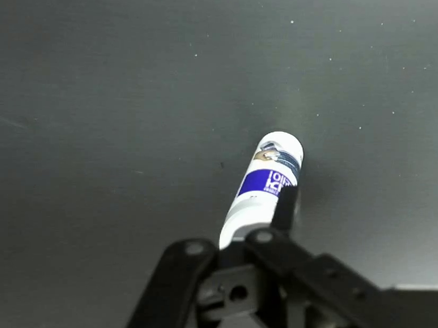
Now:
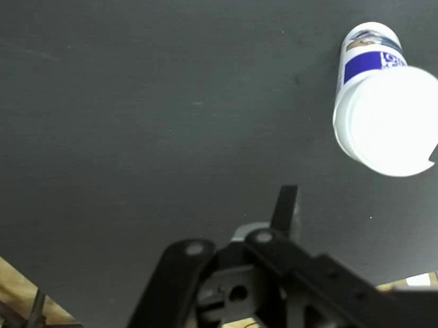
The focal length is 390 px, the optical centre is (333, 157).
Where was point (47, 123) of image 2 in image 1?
[5, 173]
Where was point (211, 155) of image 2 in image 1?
[146, 213]
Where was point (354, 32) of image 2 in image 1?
[265, 141]
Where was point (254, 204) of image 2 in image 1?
hidden
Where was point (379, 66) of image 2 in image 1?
[263, 186]
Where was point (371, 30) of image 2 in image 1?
[276, 143]
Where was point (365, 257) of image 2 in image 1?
hidden
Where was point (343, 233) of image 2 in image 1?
hidden
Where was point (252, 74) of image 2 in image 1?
[186, 156]
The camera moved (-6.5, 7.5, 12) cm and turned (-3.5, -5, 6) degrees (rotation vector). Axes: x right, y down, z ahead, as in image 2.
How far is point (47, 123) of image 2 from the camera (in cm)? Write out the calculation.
In image 1: (5, 173)
Lens distortion: small
With the camera's turn undone = (5, 173) rotated by (3.5, 5, -6) degrees = (62, 179)
Disparity in y = 179 - 123 = 56 px
Pixels from centre = 179 - 157 = 22 px
Depth = (focal length · move down - pixels from centre · move ahead) / disparity = (390 · 7.5 - 22 · 12) / 56 = (2925 - 264) / 56 = 2661 / 56 = 47.5 cm
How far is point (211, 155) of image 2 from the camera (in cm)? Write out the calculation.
In image 1: (146, 213)
Lens distortion: small
With the camera's turn undone = (146, 213) rotated by (3.5, 5, -6) degrees = (193, 204)
Disparity in y = 204 - 155 = 49 px
Pixels from centre = 204 - 157 = 47 px
Depth = (focal length · move down - pixels from centre · move ahead) / disparity = (390 · 7.5 - 47 · 12) / 49 = (2925 - 564) / 49 = 2361 / 49 = 48.2 cm
